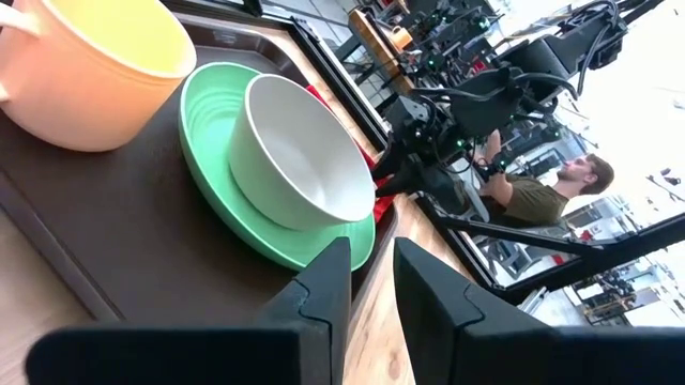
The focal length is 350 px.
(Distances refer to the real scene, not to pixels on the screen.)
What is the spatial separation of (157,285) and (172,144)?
13.2cm

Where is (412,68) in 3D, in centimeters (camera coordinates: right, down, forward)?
(35.6, -66.9, 182.3)

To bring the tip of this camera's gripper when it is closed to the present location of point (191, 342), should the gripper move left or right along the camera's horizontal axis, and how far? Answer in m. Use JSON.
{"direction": "left", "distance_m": 0.026}

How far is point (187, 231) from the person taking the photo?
26.9 cm

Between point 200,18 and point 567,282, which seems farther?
point 567,282

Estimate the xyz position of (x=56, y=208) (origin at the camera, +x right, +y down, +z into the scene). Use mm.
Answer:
(-174, 7, 207)

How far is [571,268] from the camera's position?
2.272ft

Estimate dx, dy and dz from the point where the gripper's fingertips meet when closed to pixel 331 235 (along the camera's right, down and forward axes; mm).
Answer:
(-26, 26, 280)

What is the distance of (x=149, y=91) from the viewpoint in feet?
0.66

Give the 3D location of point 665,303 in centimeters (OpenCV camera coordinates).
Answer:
(341.9, 114.8, 366.8)

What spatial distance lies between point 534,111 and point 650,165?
478.0 centimetres

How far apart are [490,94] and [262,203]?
0.26m

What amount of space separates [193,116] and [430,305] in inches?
11.72

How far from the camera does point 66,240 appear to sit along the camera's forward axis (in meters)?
0.20

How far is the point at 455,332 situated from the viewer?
0.06 metres

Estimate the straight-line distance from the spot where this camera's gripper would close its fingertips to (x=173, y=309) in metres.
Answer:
0.18

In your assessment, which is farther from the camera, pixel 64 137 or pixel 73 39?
pixel 64 137

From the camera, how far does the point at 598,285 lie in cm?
398.2

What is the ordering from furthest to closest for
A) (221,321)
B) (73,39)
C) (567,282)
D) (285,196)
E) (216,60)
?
(567,282), (216,60), (285,196), (221,321), (73,39)

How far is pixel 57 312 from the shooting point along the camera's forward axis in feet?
0.60

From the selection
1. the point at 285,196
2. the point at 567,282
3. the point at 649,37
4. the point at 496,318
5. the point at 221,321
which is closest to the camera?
the point at 496,318

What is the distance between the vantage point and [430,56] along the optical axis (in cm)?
192.4

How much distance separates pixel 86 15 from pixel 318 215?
0.704 feet

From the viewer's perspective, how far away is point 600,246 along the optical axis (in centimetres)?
66.5

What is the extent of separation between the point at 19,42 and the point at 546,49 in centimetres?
48.2

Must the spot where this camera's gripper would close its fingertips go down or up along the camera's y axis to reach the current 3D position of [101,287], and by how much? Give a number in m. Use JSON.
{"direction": "down", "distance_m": 0.035}

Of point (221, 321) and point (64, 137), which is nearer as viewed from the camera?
point (64, 137)
